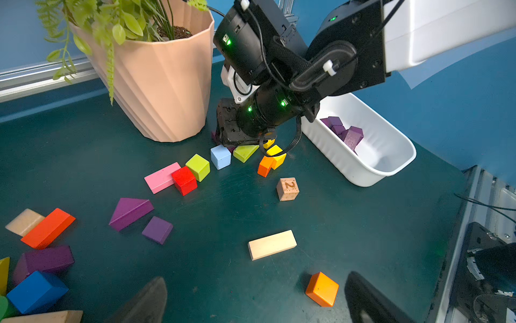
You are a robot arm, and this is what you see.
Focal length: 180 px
(1) How far must I translate sideways so my jaws align with the purple wedge in inches? No need to be exact.
Solution: 7 inches to the left
(2) my fingertips and the white storage bin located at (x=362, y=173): how far apart in inches? No need to be exact.
Solution: About 13 inches
(3) Say whether the arm needs to shift left or right to align with the flat purple brick.
Solution: Left
(4) If the hand keeps moving straight where it points, how far until the fingertips are level with the flat purple brick in inches? No need to be exact.
Solution: About 6 inches
(5) How far to go forward till I'm level with the purple wedge in inches? No need to be exact.
Solution: About 6 inches
